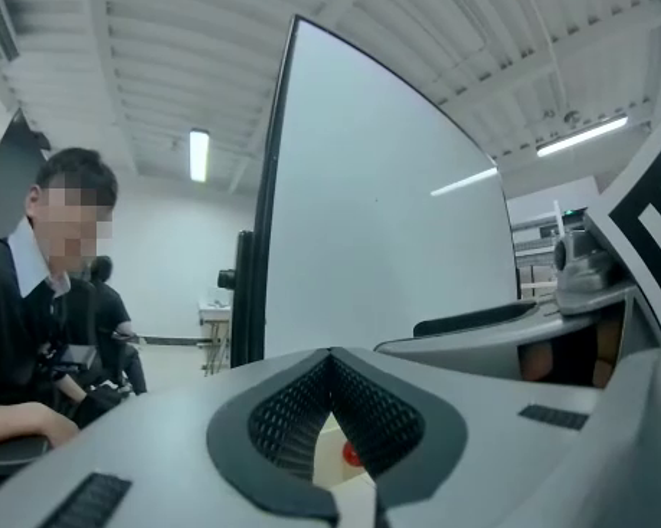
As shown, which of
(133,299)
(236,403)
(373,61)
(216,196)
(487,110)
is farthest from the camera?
(216,196)

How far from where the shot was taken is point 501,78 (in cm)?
169.9

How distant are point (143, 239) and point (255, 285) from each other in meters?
4.303

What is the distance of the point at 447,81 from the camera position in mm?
1953

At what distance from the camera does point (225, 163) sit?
3.462m

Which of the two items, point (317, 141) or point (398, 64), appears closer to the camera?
point (317, 141)

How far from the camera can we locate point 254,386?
2.87 inches

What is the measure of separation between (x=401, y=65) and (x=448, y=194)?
7.931ft

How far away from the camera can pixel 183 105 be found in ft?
7.312

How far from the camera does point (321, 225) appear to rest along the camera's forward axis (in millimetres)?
338

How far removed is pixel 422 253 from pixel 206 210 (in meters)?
4.267

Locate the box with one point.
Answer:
[334, 435]

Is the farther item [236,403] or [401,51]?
[401,51]

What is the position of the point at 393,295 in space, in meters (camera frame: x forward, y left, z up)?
(0.418, -0.124, -0.063)

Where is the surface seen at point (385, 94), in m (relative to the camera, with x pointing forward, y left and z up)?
(0.516, -0.162, 0.496)

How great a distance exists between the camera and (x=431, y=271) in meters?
0.505

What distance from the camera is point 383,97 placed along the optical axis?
50.8 centimetres

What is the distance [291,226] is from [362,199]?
0.163 metres
